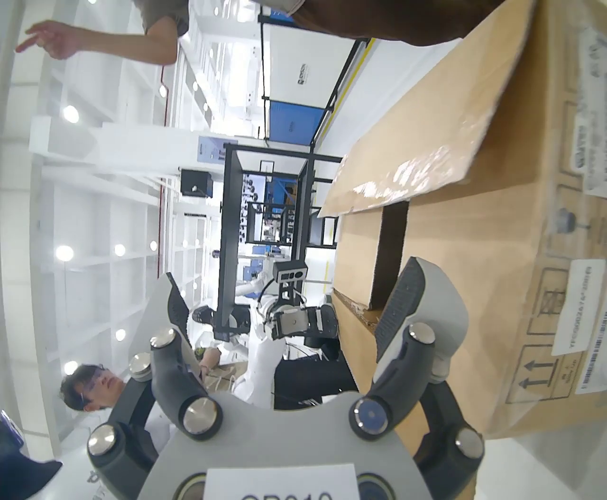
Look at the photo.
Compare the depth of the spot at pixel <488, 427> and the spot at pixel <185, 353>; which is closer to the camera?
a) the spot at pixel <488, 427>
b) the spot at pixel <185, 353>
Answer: b) the spot at pixel <185, 353>
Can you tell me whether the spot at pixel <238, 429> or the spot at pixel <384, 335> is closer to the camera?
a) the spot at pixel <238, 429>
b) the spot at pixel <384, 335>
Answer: a) the spot at pixel <238, 429>
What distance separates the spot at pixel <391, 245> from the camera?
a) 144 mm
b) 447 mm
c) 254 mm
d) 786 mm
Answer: c) 254 mm
